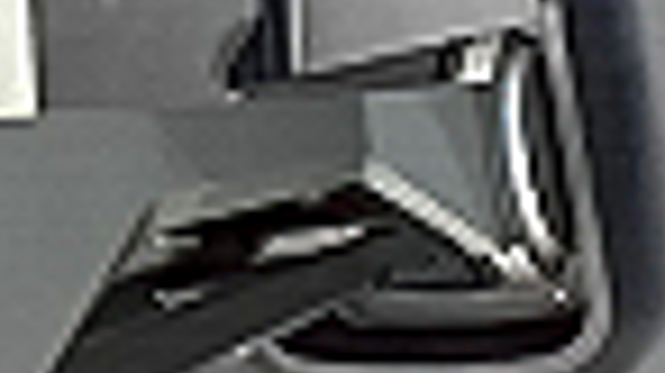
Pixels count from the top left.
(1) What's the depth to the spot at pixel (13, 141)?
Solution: 16.4 cm
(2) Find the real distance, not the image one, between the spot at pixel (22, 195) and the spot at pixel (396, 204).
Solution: 18.0 cm
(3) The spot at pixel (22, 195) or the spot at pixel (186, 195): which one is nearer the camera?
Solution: The spot at pixel (22, 195)
